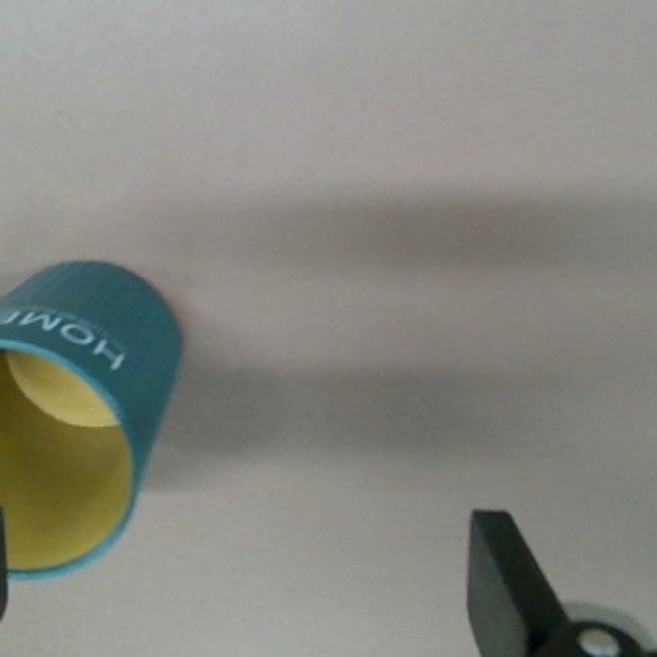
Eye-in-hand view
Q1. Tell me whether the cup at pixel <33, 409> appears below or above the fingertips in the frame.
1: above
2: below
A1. 1: above

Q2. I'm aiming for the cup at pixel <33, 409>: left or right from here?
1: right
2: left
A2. 2: left

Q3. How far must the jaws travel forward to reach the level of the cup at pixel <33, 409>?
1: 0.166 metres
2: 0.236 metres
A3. 1: 0.166 metres

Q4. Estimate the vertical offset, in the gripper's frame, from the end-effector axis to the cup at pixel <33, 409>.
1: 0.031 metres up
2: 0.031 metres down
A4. 2: 0.031 metres down

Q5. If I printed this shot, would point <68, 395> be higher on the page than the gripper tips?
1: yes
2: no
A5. 1: yes

